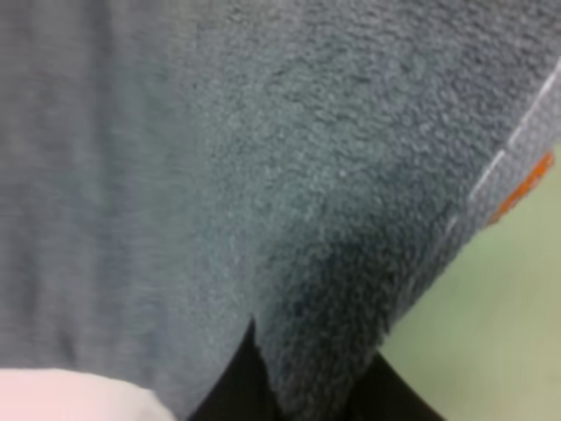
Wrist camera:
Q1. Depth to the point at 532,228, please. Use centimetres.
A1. 27.5 cm

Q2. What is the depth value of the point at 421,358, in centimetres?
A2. 28.1 cm

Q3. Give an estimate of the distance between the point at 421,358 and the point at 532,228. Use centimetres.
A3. 8.8 cm

